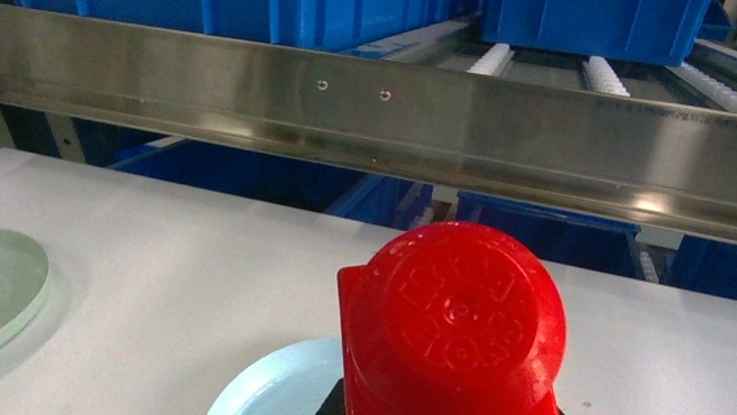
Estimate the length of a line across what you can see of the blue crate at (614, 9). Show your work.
True size: about 32.1 cm
Opposite edges: (484, 9), (705, 9)
Apparent size = 705 - 484 = 221 px
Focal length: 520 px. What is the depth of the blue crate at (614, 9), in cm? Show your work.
Depth = focal length * true size / apparent size = 520 * 32.1 / 221 = 75.5 cm
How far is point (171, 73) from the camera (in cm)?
48.5
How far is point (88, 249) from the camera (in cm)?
49.8
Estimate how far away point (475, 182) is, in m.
0.468
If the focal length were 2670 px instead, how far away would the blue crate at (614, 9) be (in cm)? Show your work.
Depth = focal length * true size / apparent size = 2670 * 32.1 / 221 = 387.8 cm
